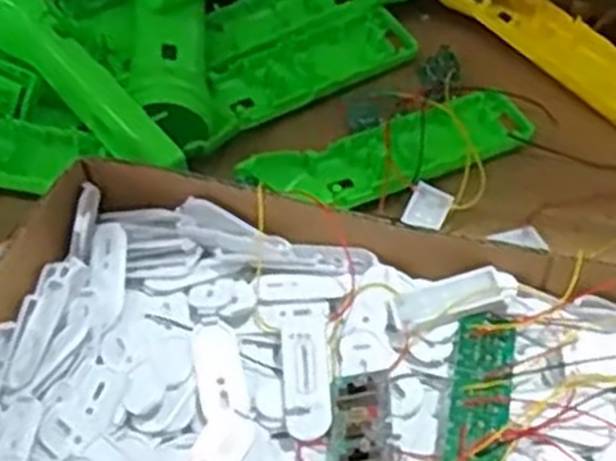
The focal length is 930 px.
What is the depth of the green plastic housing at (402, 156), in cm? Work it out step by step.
Edges: (243, 184), (515, 105)
Actual size ≈ 15.5 cm
Size in the image = √((515 − 243)² + (184 − 105)²) = 283 px
Depth = focal length × actual size ÷ size in the image = 930 × 15.5 ÷ 283 = 50.9 cm
